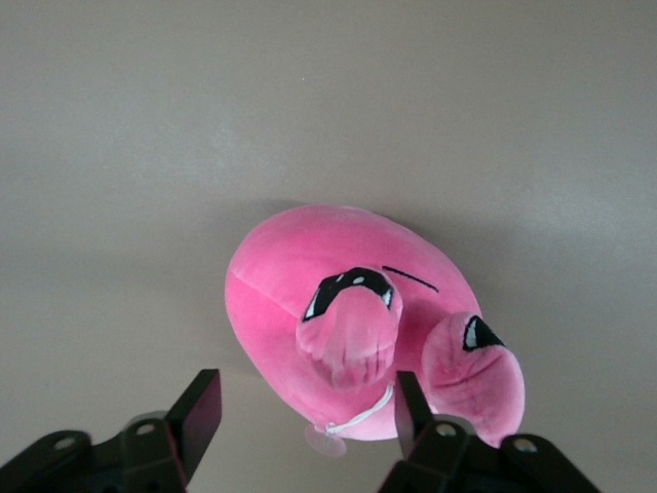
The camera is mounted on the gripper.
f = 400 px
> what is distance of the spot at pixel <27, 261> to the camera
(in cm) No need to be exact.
34 cm
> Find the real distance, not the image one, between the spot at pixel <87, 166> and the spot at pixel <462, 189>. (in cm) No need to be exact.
31 cm
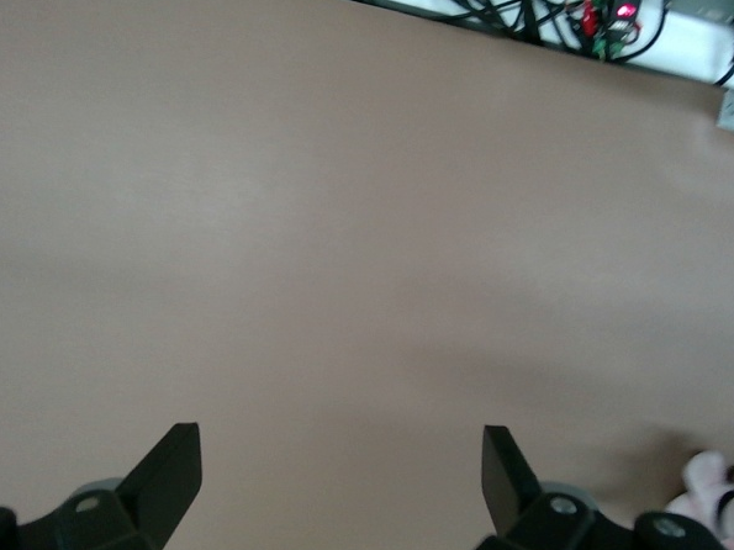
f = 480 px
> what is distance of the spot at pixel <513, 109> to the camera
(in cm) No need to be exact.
53 cm
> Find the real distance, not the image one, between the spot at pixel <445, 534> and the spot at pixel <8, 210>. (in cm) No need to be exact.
62 cm
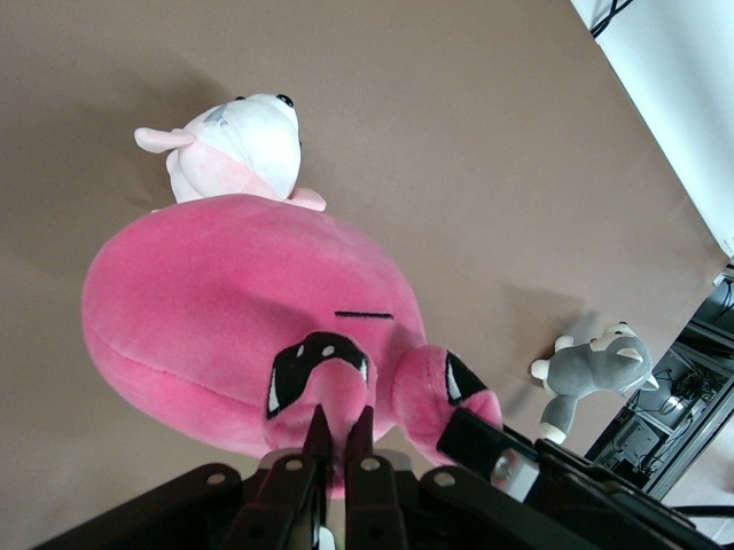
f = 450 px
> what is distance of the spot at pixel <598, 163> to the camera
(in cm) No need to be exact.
76 cm
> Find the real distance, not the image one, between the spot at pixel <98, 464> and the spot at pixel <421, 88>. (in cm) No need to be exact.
65 cm
